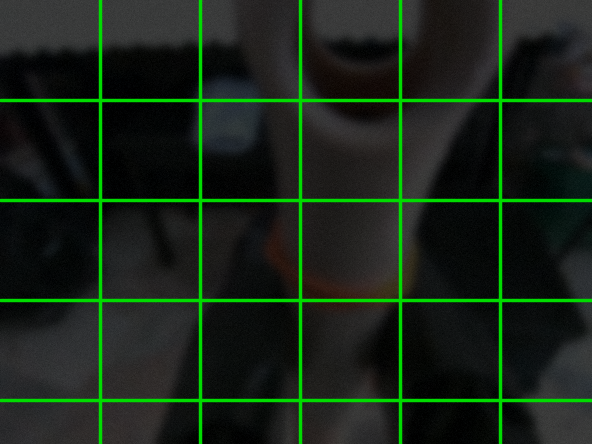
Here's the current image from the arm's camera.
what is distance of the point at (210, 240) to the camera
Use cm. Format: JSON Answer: {"estimate_cm": 123.9}
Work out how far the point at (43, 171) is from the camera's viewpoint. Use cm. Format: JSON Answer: {"estimate_cm": 115.6}
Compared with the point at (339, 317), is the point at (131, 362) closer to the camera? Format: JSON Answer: {"estimate": false}
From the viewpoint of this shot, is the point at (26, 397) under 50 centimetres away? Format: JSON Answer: {"estimate": false}
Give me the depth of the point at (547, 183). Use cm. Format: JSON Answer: {"estimate_cm": 110.3}
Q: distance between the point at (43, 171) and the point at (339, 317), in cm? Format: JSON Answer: {"estimate_cm": 136.6}
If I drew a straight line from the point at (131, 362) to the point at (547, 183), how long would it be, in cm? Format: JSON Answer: {"estimate_cm": 124.0}
